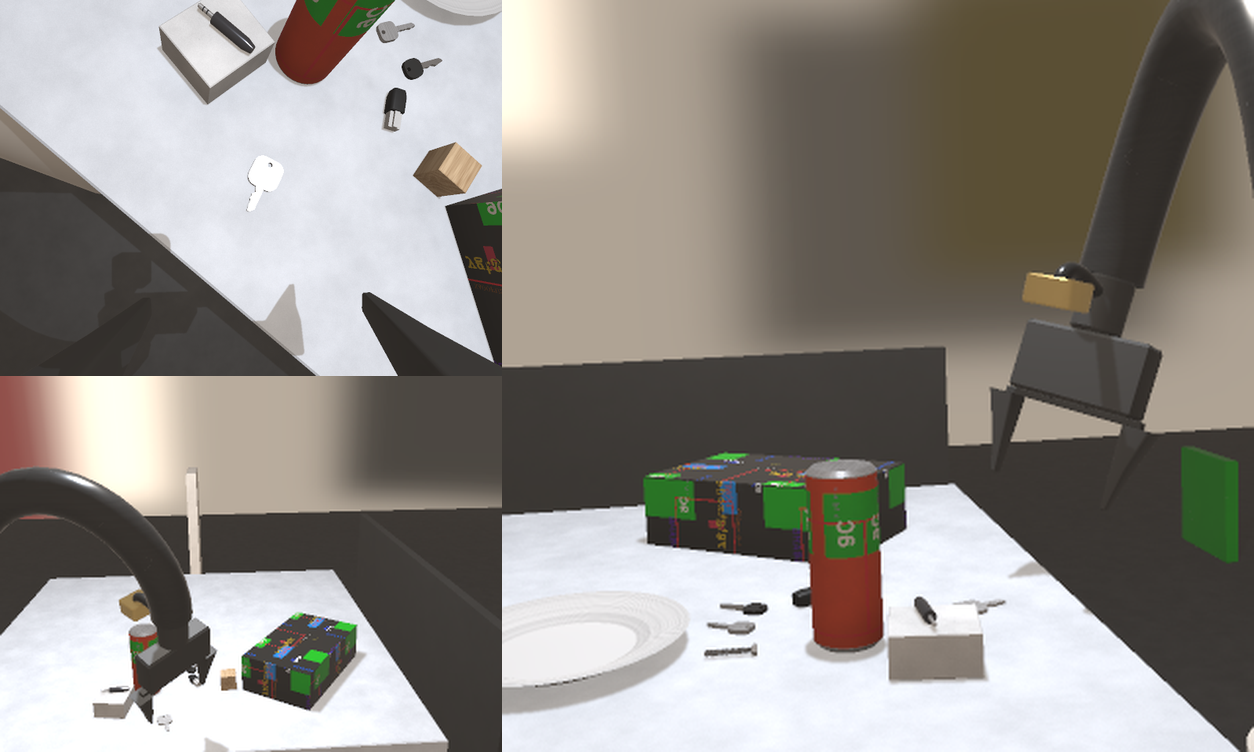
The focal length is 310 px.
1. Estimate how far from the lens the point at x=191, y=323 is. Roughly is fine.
Looking through the camera, the point at x=191, y=323 is about 845 millimeters away.
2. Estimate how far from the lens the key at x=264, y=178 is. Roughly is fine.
Looking through the camera, the key at x=264, y=178 is about 246 millimeters away.
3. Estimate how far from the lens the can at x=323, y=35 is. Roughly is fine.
Looking through the camera, the can at x=323, y=35 is about 201 millimeters away.
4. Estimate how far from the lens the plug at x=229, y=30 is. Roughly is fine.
Looking through the camera, the plug at x=229, y=30 is about 217 millimeters away.
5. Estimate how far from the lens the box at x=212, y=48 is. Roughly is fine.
Looking through the camera, the box at x=212, y=48 is about 222 millimeters away.
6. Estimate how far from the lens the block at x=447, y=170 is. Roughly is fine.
Looking through the camera, the block at x=447, y=170 is about 249 millimeters away.
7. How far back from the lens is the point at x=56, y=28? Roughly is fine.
The point at x=56, y=28 sits 233 millimeters from the camera.
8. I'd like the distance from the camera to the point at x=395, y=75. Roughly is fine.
The distance between the lens and the point at x=395, y=75 is 287 millimeters.
